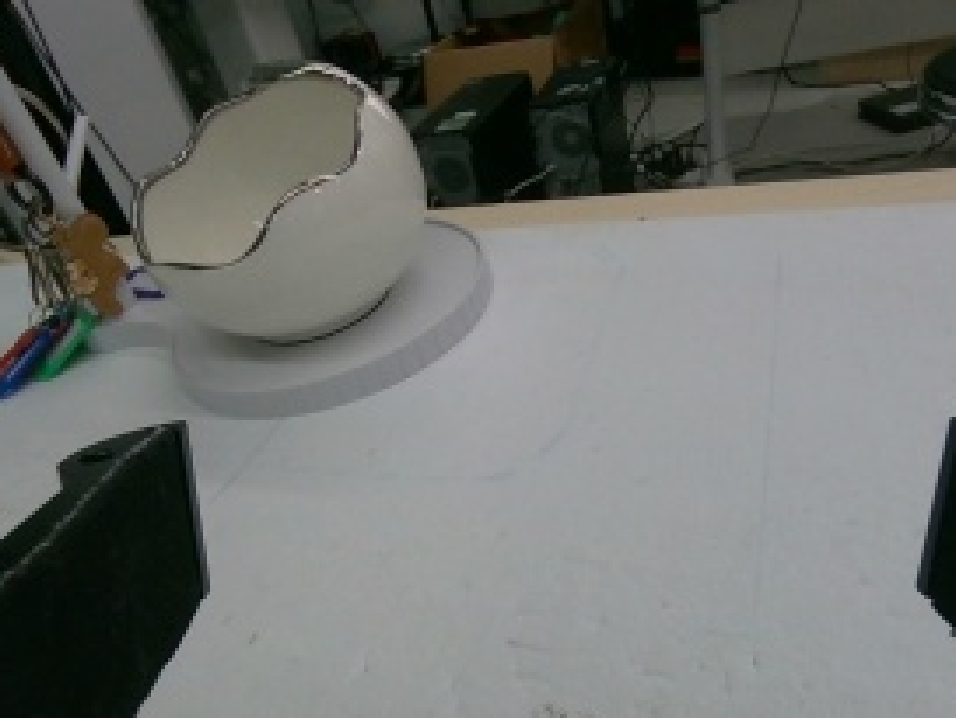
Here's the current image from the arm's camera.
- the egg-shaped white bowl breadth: 12.3 cm
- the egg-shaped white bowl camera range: 29.3 cm
